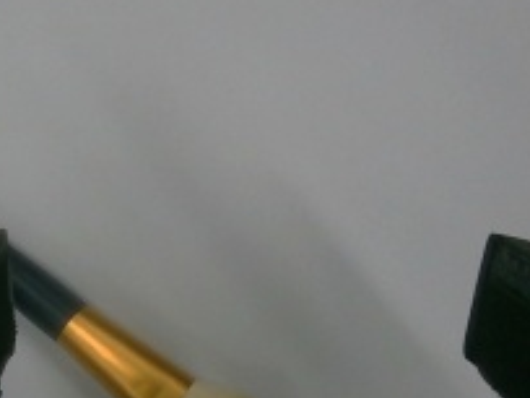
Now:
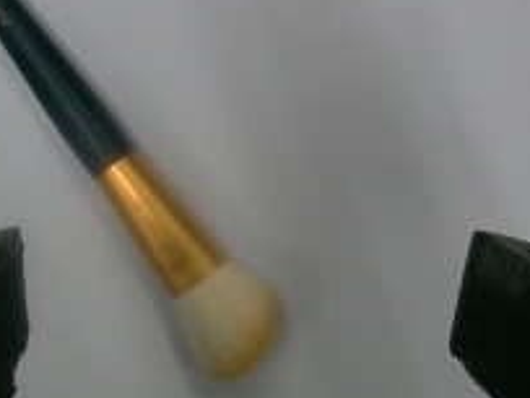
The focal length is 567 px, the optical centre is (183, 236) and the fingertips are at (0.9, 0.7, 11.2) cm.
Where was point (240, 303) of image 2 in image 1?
out of view
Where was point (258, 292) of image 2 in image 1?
out of view
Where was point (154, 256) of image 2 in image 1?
[126, 394]
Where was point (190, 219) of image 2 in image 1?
[152, 353]
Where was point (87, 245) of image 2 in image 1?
out of view
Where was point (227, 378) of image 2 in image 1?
out of view
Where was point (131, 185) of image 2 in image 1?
[89, 334]
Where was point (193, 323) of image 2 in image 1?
out of view
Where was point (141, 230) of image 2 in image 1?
[108, 373]
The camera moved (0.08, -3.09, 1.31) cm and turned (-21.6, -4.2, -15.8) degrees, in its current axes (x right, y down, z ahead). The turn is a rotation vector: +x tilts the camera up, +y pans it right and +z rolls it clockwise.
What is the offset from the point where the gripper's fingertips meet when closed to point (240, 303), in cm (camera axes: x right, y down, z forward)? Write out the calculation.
In image 1: out of view, so can't triangulate
Estimated depth ≈ 17.6 cm
Right of the camera = (x − centre x) × depth / focal length = (240 − 183) × 17.6 / 567 = 1.8 cm
Down from the camera = (y − centre y) × depth / focal length = (303 − 236) × 17.6 / 567 = 2.1 cm
From the fingertips = (right, down, depth) − fingertips = (1.8, 2.1, 17.6) − (0.9, 0.7, 11.2) = (0.9, 1.4, 6.4) cm
Would the fingertips close on that exact spot? no
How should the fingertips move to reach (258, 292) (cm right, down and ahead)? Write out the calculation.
In image 1: out of view, so can't triangulate
Estimated depth ≈ 18.0 cm
Right of the camera = (x − centre x) × depth / focal length = (258 − 183) × 18.0 / 567 = 2.4 cm
Down from the camera = (y − centre y) × depth / focal length = (292 − 236) × 18.0 / 567 = 1.8 cm
From the fingertips = (right, down, depth) − fingertips = (2.4, 1.8, 18.0) − (0.9, 0.7, 11.2) = (1.5, 1.1, 6.8) cm
Would the fingertips close on that exact spot? no
